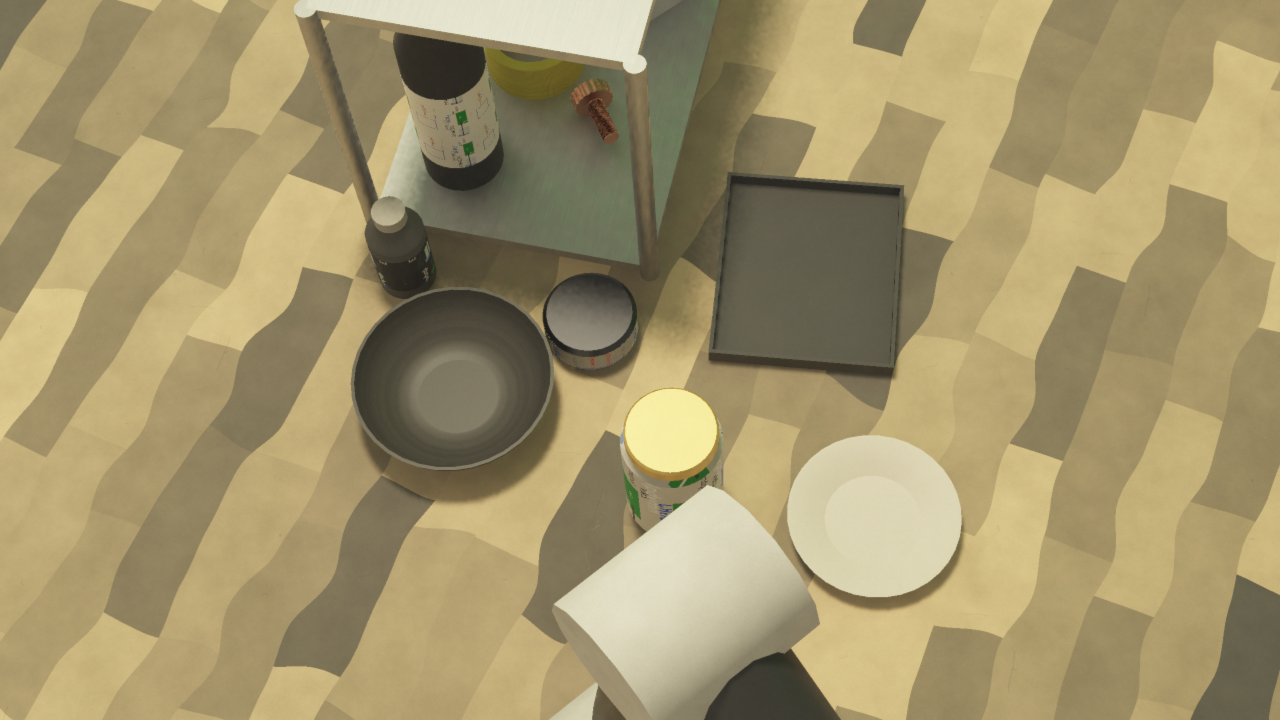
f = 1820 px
Question: Need depth of the bottle near 399,248 from the camera. Use a full sentence.
Answer: The picture puts the bottle near 399,248 at a depth of 1.61 m.

Question: How far is the tray near 808,274 from where the picture was taken? Use a full sentence.
Answer: Measured from the camera, the tray near 808,274 is 1.67 m away.

Question: Please tell me the depth of the bowl near 452,378 as seen from the camera. Use a full sentence.
Answer: From where the picture was taken, the bowl near 452,378 is about 1.64 m away.

Question: Find the distance between the tray near 808,274 and the bowl near 452,378. Use a full sentence.
Answer: Between the tray near 808,274 and the bowl near 452,378, the distance is 0.34 m.

